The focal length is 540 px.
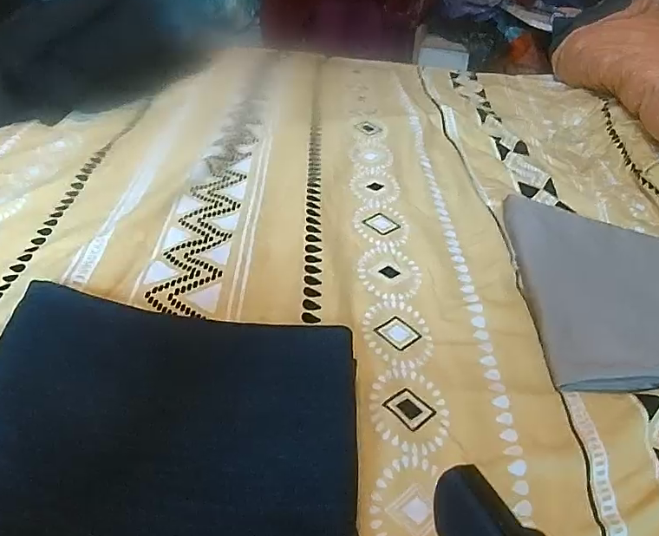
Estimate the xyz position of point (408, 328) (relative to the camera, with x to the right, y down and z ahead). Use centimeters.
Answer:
(8.4, 6.0, 55.1)

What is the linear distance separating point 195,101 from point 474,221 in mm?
589

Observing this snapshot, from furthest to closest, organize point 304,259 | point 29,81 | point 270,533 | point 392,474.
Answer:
point 29,81, point 304,259, point 392,474, point 270,533

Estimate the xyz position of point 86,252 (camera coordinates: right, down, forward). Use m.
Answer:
(-0.278, -0.022, 0.571)

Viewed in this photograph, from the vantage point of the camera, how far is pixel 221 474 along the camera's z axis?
34.3 cm

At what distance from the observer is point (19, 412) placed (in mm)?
348

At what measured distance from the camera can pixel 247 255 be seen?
1.984 feet

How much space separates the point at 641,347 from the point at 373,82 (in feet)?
2.928

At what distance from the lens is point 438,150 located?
3.025ft

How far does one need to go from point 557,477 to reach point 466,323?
20.2cm

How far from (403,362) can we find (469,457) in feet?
0.390

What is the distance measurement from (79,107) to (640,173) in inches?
43.79

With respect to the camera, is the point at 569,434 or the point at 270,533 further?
the point at 569,434

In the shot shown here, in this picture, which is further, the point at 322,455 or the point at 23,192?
the point at 23,192

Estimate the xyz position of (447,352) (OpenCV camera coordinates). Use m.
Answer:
(0.122, 0.082, 0.532)

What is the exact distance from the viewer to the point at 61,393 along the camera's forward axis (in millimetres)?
372

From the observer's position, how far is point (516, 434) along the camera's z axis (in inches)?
17.89

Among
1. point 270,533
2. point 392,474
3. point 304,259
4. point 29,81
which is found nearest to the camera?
point 270,533

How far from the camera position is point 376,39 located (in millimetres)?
1618

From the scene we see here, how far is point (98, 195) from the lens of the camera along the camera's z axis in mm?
675

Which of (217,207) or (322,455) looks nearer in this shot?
(322,455)

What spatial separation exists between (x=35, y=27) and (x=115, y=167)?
1.265 ft

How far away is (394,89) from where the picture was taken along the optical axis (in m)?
1.194
